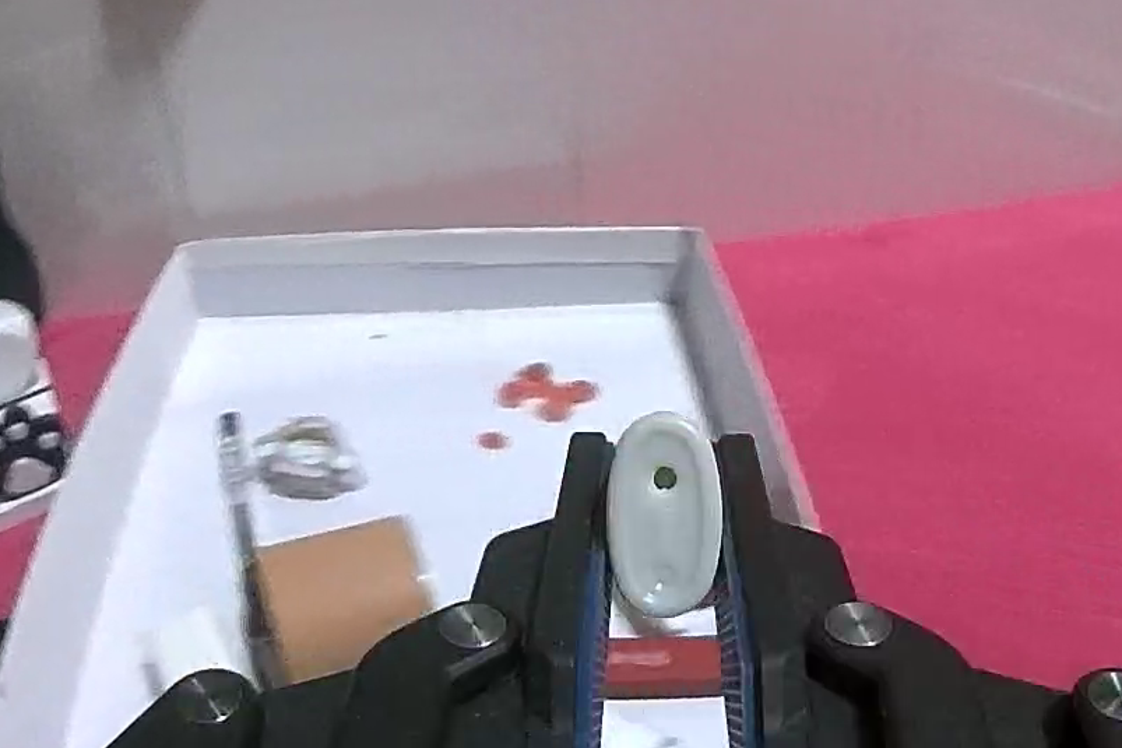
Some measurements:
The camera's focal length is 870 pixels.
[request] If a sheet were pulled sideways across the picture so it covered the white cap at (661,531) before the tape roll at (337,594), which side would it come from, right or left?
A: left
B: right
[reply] B
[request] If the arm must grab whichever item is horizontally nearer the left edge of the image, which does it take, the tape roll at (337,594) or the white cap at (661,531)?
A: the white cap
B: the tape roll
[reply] B
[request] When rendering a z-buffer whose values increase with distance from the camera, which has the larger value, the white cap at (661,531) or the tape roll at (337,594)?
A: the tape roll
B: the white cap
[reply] A
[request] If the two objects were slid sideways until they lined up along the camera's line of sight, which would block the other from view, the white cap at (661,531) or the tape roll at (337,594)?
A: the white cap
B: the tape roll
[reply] A
